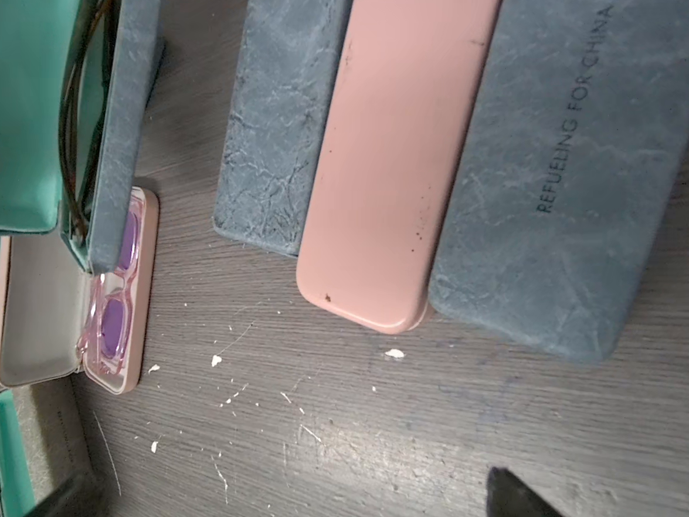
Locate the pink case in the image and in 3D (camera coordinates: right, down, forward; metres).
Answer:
[398,134], at (0.024, -0.053, 0.186)

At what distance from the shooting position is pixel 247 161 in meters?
0.23

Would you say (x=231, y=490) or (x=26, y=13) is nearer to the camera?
(x=26, y=13)

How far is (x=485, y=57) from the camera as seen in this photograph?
0.17 metres

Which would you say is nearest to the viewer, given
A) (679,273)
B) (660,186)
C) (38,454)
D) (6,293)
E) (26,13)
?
(660,186)

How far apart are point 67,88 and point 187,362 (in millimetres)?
197

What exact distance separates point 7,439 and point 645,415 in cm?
50.7

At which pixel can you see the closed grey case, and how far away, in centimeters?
(593, 153), 14.6 centimeters

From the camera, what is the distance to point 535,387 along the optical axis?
185 millimetres

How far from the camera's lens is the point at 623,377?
0.17m

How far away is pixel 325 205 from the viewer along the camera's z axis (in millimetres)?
205

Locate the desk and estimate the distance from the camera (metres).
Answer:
(366, 458), 0.226 metres

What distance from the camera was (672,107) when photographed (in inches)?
5.35

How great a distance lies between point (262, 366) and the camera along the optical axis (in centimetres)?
26.7

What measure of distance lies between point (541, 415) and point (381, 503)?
0.10 m

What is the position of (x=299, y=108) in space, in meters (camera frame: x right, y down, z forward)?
(-0.025, -0.075, 0.212)

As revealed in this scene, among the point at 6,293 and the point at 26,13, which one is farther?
the point at 6,293

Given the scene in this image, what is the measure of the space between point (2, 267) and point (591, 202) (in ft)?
1.19

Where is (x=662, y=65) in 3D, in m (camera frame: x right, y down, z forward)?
(0.100, -0.057, 0.137)

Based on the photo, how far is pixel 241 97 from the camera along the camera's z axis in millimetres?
232
